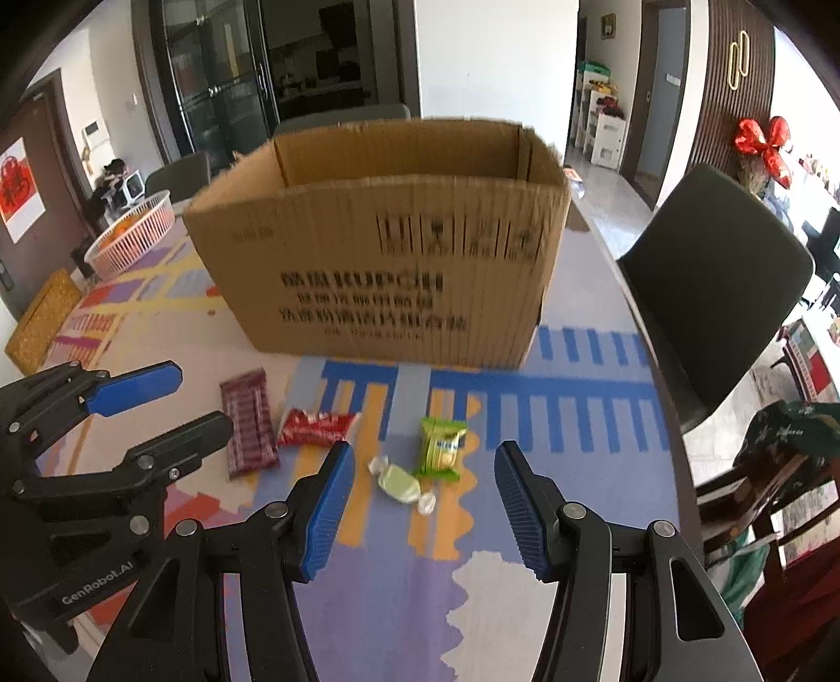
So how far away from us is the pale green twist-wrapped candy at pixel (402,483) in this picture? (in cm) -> About 18.9 cm
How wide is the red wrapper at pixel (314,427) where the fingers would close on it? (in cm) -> About 2.2 cm
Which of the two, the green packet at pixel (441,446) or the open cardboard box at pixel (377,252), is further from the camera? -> The green packet
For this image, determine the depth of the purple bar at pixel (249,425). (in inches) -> About 8.6 in
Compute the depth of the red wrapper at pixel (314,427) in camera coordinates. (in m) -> About 0.206 m
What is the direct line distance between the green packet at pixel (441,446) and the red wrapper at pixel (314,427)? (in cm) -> About 8.6 cm
